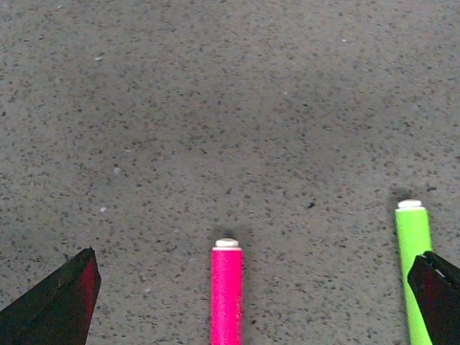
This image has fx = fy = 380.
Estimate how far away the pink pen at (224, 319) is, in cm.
19.6
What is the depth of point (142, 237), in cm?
21.3
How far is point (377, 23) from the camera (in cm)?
23.4
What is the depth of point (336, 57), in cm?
23.0
